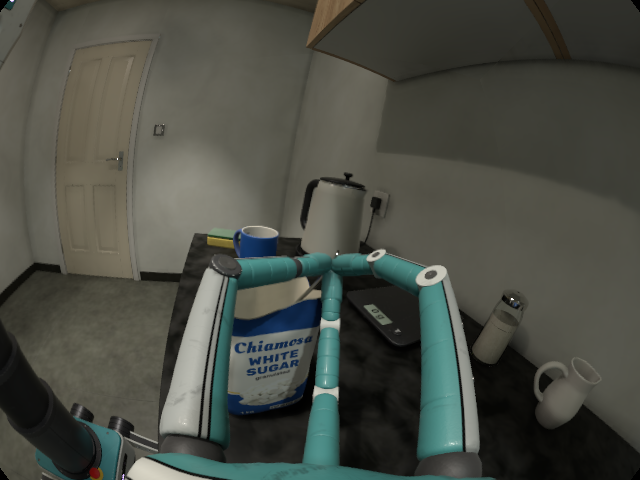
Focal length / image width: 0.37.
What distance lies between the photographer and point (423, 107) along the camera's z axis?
1.967 feet

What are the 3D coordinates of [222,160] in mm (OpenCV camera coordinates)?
(-736, -600, 1617)

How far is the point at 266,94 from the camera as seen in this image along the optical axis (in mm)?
1551

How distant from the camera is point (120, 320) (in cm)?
114.0

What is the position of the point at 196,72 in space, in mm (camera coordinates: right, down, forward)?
(-917, -1243, 1280)

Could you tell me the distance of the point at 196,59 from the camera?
1.235m

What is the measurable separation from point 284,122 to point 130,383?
2014 mm

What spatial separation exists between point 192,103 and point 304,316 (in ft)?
6.057

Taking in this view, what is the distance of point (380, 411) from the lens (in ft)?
0.731

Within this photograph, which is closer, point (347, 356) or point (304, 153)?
point (347, 356)

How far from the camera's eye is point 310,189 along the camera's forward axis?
0.669 metres

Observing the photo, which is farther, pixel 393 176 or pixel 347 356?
pixel 393 176

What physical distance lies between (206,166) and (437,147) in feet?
5.205

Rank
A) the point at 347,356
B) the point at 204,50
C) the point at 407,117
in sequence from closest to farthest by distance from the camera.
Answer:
the point at 347,356
the point at 407,117
the point at 204,50

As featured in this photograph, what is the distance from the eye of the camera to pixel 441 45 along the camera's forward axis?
38.4cm

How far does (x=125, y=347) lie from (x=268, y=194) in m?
1.530

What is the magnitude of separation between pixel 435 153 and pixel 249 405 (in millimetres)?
682

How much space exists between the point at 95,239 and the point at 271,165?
166.9 cm

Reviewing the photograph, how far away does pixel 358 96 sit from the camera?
93.6 centimetres

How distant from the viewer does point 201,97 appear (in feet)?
4.513

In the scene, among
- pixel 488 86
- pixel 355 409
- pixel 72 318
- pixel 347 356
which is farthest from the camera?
pixel 72 318

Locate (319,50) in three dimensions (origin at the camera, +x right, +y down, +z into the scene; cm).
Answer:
(-0.2, -59.1, 57.4)
